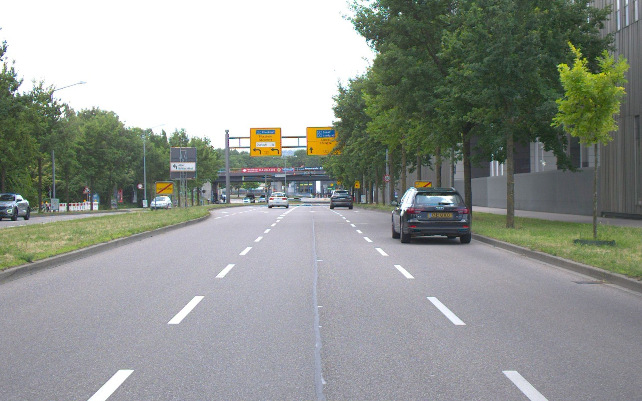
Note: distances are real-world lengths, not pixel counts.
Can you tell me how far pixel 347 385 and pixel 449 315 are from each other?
4.64 m

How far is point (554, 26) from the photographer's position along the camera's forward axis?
35479mm

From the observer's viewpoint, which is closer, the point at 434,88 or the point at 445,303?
the point at 445,303

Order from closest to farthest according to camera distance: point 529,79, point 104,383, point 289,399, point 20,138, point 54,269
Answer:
point 289,399
point 104,383
point 54,269
point 529,79
point 20,138

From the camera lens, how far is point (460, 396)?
806cm

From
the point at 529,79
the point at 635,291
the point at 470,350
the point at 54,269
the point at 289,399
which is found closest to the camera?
the point at 289,399

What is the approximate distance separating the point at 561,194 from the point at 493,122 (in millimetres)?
21365

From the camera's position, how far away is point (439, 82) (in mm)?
42326

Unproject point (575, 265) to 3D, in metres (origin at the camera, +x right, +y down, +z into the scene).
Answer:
(4.60, 1.23, 20.50)

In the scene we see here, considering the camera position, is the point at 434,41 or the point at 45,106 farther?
the point at 45,106

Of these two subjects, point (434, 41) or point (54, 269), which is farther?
point (434, 41)

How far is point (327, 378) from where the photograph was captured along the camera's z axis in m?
8.82

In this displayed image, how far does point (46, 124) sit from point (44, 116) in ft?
3.72

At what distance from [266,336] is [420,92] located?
3222 centimetres

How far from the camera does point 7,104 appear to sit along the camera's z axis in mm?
66694

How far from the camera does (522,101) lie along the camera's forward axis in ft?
114

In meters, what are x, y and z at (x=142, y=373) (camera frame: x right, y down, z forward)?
(-1.40, 1.39, 9.07)

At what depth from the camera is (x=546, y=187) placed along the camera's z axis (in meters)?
65.2

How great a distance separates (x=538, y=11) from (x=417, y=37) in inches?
274

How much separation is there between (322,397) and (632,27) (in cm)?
4139

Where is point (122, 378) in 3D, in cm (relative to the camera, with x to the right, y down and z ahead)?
(-150, 138, 877)

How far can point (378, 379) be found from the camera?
8.69 metres

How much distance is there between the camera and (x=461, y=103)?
4099 cm
